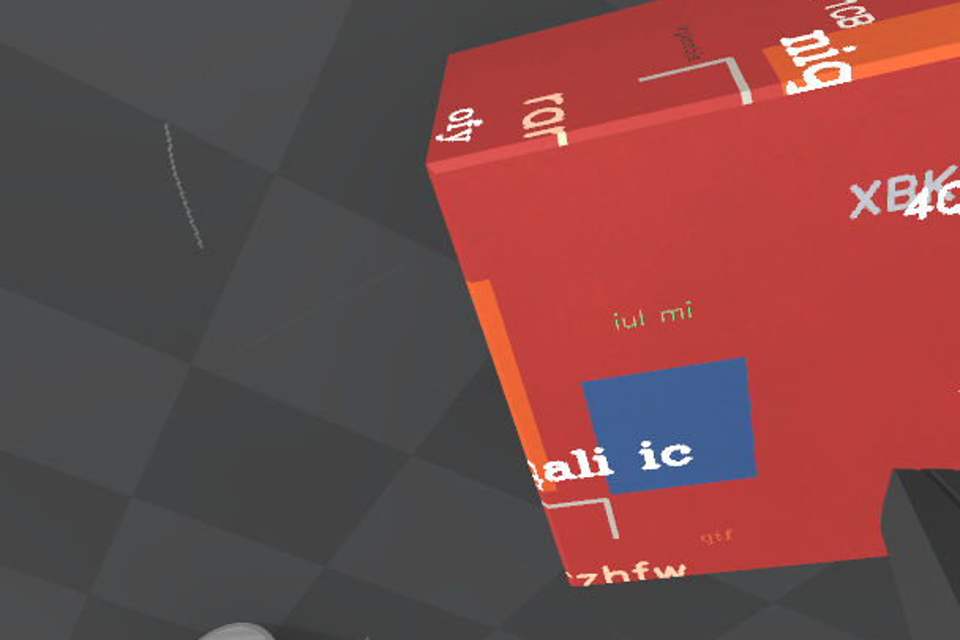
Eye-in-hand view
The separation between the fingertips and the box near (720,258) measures 0.03m.
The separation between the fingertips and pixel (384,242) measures 0.07m.
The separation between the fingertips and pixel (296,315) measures 0.08m.
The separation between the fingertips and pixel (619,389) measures 0.03m.
